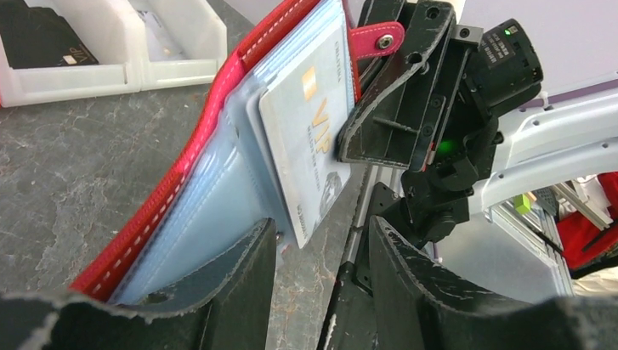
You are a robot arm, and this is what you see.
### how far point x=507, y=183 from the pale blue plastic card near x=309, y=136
33.3 cm

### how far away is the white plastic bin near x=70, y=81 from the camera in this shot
34.4 cm

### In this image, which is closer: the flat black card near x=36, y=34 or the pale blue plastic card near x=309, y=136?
the pale blue plastic card

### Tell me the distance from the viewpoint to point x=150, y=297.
7.5 cm

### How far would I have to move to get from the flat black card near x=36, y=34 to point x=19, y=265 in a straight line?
24.1 cm

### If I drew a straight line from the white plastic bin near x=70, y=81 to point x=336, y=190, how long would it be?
29.4 cm

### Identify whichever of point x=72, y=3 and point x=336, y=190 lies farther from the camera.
point x=72, y=3

